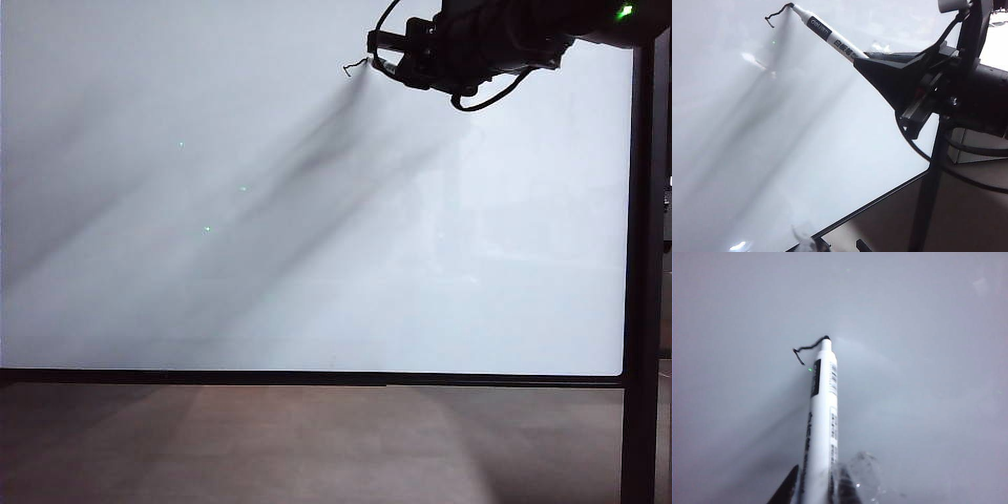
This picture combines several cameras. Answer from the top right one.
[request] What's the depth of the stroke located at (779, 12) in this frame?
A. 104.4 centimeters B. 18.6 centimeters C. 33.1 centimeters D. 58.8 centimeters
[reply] C
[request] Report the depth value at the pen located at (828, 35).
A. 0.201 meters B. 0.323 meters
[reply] B
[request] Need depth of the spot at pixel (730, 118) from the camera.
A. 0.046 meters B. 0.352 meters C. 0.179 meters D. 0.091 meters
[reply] B
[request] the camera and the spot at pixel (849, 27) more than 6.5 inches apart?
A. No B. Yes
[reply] B
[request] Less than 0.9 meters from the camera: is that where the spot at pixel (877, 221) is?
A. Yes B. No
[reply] B
